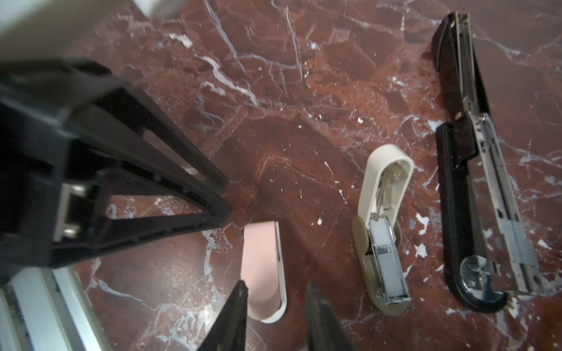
Please say if the stapler near x=377, y=230 is on the left or right of the tool. -> right
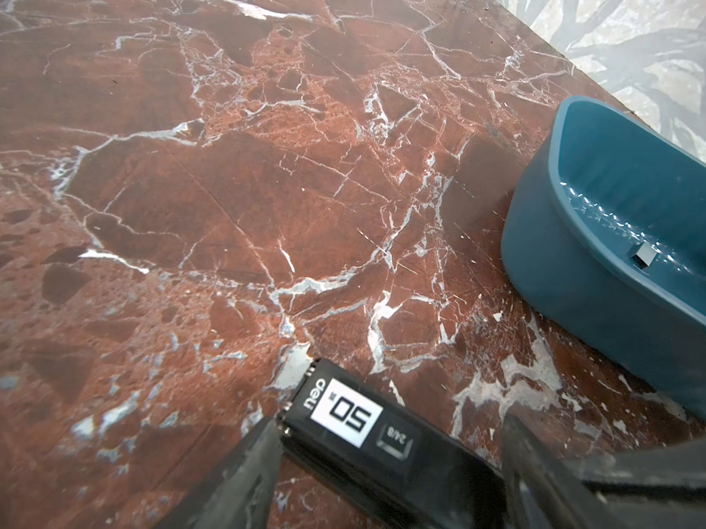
Please say if the deep teal plastic tub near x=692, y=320 is on the left or right of the tool. -> right
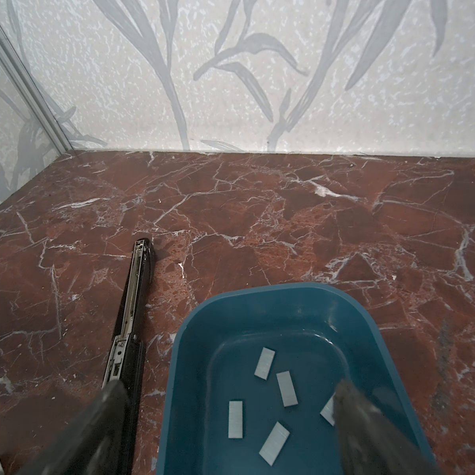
Please say if the blue tray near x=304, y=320 is on the left or right of the tool. -> right
